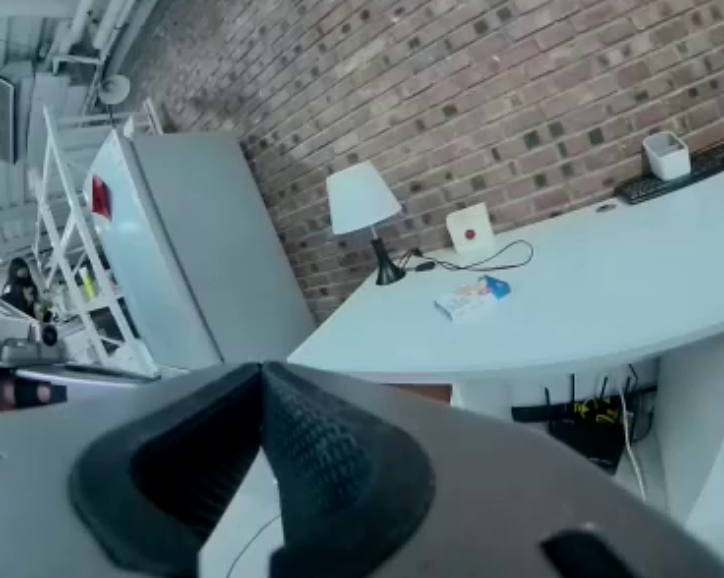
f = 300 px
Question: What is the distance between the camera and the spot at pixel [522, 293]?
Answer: Roughly 58.6 cm from the viewpoint.

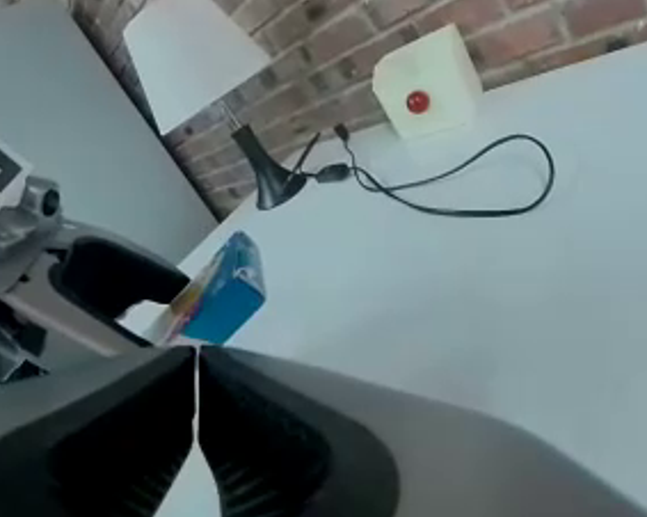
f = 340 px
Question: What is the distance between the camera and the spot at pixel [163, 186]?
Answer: Roughly 88.2 cm from the viewpoint.

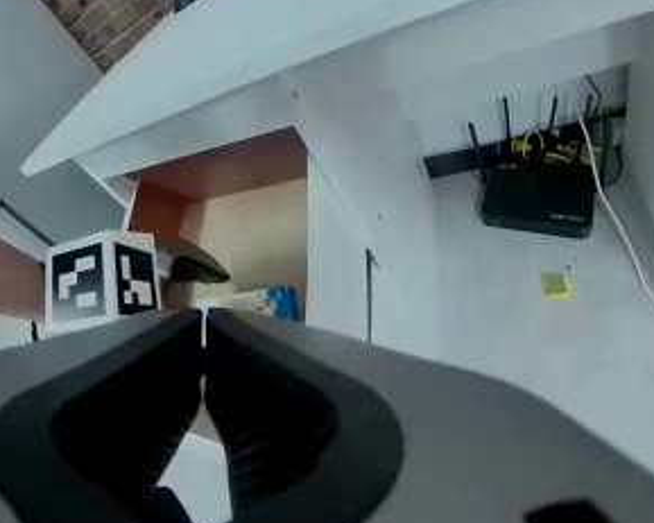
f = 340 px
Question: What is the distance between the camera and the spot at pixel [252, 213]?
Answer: Roughly 45.6 cm from the viewpoint.

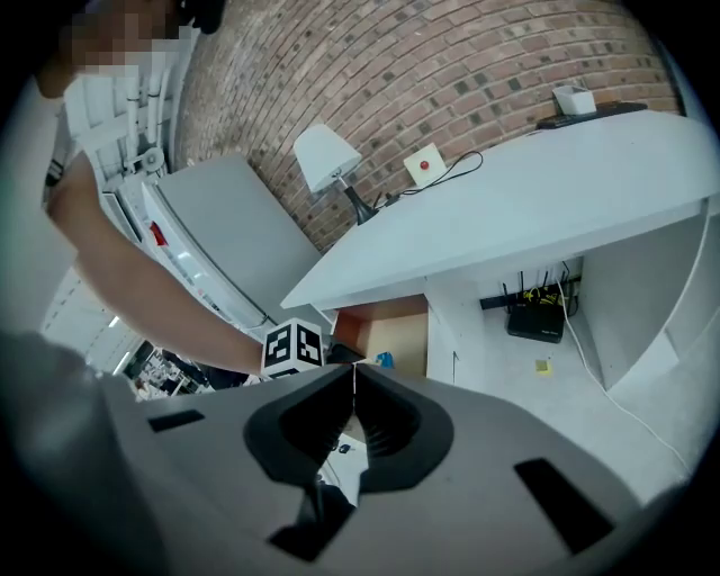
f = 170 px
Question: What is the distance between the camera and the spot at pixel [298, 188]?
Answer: Roughly 83.9 cm from the viewpoint.

